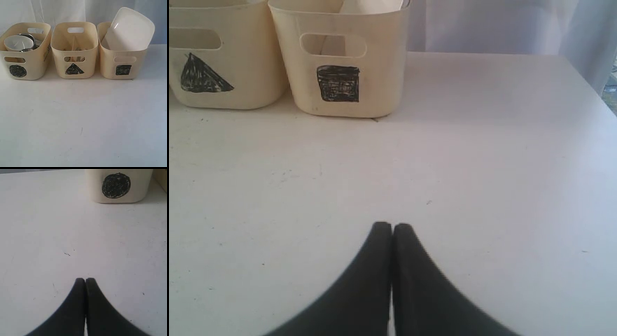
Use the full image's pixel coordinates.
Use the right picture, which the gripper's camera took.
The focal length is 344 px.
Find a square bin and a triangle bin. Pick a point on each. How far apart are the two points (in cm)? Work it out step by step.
Square bin: pixel (340, 63), depth ≈ 42.9 cm
Triangle bin: pixel (218, 63), depth ≈ 45.4 cm
Gap across the image ≈ 16.3 cm
Depth gap = 45.4 − 42.9 = 2.5 cm
Total distance = √(gap across the image² + depth gap²) = √(16.3² + 2.5²) = 16.5 cm
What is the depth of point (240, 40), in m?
0.435
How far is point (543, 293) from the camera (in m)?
0.262
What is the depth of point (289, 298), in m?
0.265
